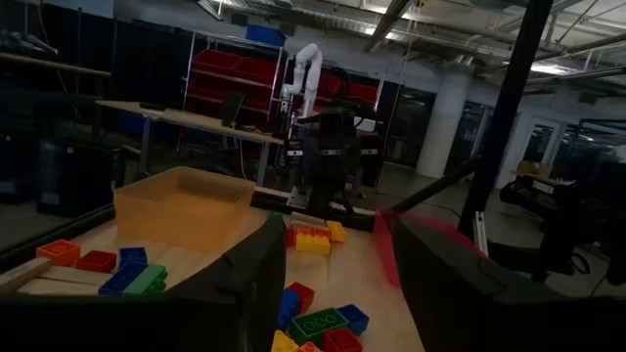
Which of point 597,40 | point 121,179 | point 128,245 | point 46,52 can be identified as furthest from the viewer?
point 597,40

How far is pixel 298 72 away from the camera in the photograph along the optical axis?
2.723 m

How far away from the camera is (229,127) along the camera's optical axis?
3.071 m

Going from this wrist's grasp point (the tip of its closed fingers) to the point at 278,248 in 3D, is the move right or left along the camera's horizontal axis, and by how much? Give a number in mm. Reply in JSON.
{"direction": "left", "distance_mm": 20}

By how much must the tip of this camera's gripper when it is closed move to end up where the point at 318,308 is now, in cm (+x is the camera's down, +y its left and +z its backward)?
(15.8, 0.6, -32.2)

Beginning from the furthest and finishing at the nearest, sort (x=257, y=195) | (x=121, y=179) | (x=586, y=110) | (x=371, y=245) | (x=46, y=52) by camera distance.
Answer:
(x=586, y=110), (x=46, y=52), (x=121, y=179), (x=257, y=195), (x=371, y=245)

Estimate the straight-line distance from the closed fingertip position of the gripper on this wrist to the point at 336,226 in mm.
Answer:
601

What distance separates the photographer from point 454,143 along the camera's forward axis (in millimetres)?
4999

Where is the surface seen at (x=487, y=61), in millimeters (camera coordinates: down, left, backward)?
(-1880, -2749, -5004)

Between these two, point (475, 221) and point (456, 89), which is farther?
point (456, 89)

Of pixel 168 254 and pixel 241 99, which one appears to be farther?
pixel 241 99

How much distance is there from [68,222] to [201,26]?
4514 millimetres

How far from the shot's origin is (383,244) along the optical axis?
0.627 m

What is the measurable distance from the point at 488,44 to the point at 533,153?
1.853m

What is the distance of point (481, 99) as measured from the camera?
195.28 inches

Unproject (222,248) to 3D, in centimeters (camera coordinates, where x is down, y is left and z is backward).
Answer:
(11.8, 15.7, -53.6)

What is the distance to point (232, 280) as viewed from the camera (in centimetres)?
6.3

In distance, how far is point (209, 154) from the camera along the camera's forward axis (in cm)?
394.2

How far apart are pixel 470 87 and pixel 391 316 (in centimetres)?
533.8

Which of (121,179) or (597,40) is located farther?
(597,40)

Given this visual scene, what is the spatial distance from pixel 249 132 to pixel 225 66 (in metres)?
1.425

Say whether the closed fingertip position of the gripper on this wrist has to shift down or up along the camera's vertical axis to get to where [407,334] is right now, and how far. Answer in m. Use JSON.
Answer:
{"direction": "down", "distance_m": 0.187}

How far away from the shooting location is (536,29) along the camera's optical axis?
671 mm

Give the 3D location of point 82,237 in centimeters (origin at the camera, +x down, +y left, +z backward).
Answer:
(8.9, 35.4, -47.8)

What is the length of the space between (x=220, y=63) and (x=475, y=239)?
3.839 meters

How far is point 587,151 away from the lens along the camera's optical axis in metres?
4.760

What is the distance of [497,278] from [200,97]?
4138mm
